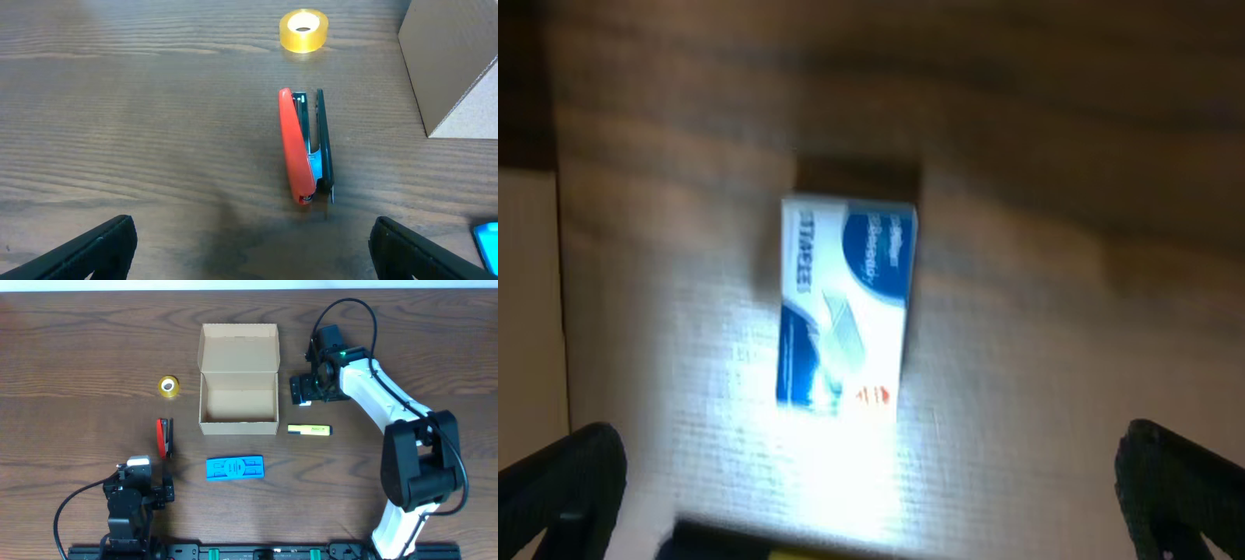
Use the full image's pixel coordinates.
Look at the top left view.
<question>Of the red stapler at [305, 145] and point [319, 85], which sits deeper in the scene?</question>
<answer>point [319, 85]</answer>
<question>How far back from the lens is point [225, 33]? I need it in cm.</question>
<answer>~31.4 cm</answer>
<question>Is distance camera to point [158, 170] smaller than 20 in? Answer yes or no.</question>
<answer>yes</answer>
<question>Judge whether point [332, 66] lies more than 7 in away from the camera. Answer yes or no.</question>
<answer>yes</answer>
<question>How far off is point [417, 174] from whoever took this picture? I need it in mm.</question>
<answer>~190 mm</answer>
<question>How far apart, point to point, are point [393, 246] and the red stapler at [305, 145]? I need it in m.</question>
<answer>~0.115 m</answer>
